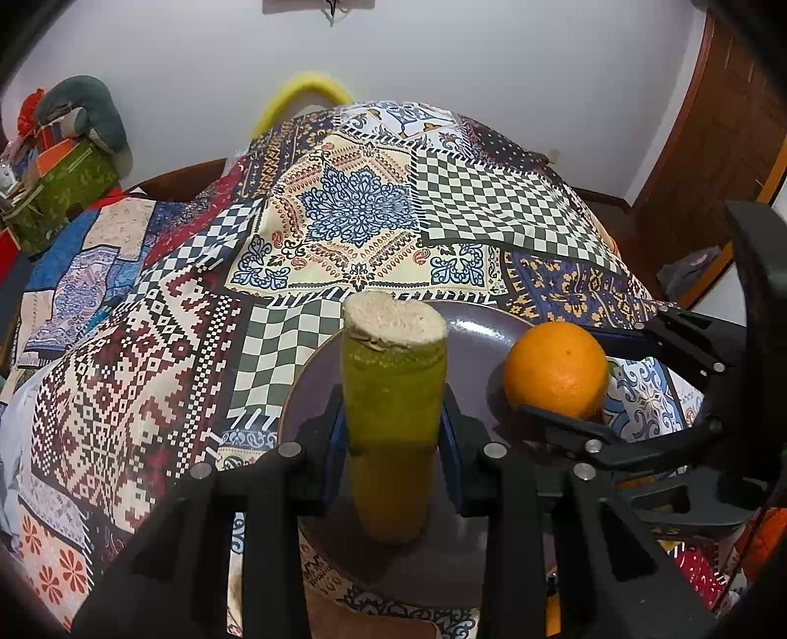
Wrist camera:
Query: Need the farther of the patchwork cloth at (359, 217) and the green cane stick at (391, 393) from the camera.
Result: patchwork cloth
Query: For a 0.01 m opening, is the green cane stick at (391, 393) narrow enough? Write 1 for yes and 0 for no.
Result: 0
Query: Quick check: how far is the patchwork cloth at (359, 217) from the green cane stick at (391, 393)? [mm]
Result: 251
